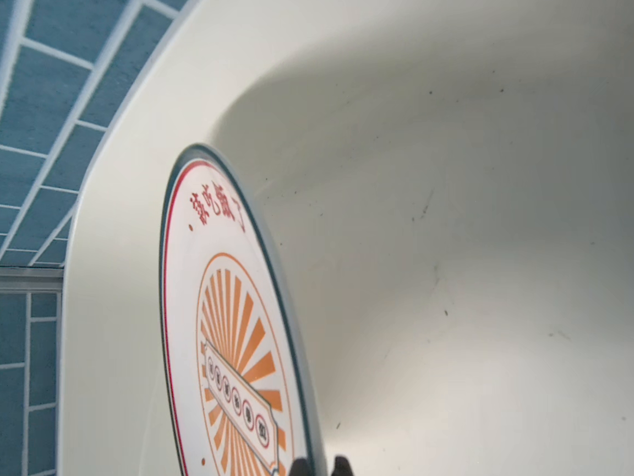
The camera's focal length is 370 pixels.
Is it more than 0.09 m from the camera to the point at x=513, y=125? Yes.
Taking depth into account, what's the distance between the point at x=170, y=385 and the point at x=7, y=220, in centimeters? 35.8 cm.
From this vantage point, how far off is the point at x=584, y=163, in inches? 4.8 in.
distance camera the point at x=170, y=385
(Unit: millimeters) 204 mm.
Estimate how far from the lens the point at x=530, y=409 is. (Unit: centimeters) 12.3 cm.
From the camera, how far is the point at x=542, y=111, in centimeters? 13.3 cm.
